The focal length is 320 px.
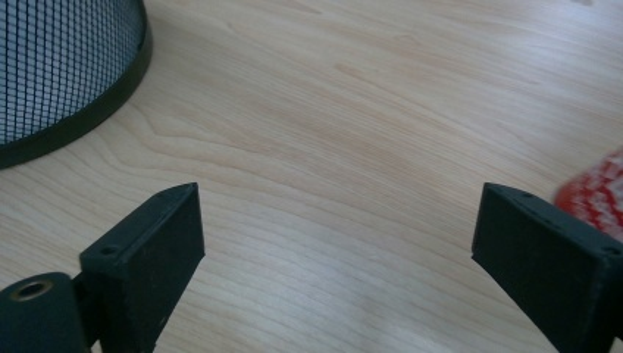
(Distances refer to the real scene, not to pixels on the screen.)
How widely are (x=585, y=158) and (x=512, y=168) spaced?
5.5cm

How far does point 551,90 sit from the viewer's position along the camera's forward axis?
0.778 feet

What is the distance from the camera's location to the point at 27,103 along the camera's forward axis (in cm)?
15.7

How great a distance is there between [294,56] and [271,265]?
0.152 meters

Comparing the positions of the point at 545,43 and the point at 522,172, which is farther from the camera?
the point at 545,43

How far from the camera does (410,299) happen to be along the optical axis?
15.1 cm

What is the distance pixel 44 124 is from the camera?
166 mm

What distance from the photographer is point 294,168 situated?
18.4 cm

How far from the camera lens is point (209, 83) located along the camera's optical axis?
8.38 inches

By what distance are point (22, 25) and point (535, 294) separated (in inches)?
8.62

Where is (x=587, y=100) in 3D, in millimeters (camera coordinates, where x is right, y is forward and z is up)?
(204, 234, 56)

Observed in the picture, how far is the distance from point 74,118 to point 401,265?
19.3cm

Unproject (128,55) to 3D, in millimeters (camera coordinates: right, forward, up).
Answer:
(-113, 197, 75)

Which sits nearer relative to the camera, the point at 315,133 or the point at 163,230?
the point at 163,230

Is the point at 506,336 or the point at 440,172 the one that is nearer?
the point at 506,336

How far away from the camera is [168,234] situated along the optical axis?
7.4 cm

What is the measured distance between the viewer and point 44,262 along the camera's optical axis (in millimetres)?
147

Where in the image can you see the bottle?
(597, 200)
